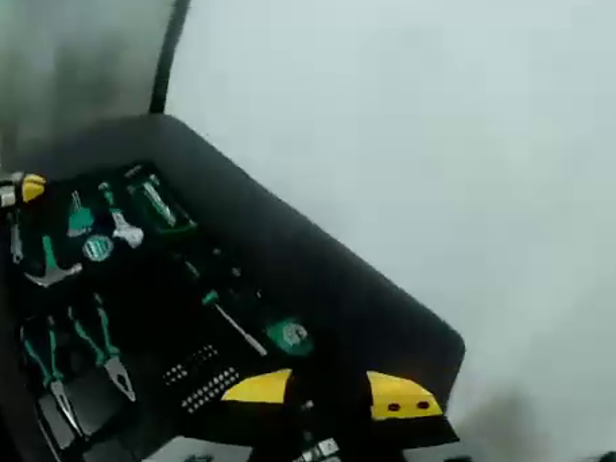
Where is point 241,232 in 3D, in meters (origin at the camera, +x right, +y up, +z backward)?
(-0.120, -0.002, -0.509)

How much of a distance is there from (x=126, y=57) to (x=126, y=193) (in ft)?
2.34

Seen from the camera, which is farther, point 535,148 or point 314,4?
point 314,4

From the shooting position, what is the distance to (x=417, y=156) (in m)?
0.48

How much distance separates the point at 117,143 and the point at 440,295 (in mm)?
879

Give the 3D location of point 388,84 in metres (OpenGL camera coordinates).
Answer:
(0.145, 0.277, -0.467)

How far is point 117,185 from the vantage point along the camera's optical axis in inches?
18.68

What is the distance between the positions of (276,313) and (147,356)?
18.7 cm

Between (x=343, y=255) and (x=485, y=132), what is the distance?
14.33 inches

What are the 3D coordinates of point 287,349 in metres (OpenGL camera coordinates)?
(-0.027, -0.147, -0.333)

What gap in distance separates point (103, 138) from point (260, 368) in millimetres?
750

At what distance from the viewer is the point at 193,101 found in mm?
840

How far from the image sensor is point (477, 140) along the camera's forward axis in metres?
0.40

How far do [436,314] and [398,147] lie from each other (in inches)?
13.77

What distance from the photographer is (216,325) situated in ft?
1.09

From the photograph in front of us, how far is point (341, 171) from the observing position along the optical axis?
1.922 feet

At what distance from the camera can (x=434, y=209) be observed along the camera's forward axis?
0.48 meters

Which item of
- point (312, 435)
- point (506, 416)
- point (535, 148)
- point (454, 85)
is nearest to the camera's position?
point (312, 435)

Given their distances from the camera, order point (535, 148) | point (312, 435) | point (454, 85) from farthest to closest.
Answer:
point (454, 85)
point (535, 148)
point (312, 435)

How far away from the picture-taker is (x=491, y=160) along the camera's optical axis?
15.56 inches

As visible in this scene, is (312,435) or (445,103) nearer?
(312,435)

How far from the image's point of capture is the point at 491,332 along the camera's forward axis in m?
0.47
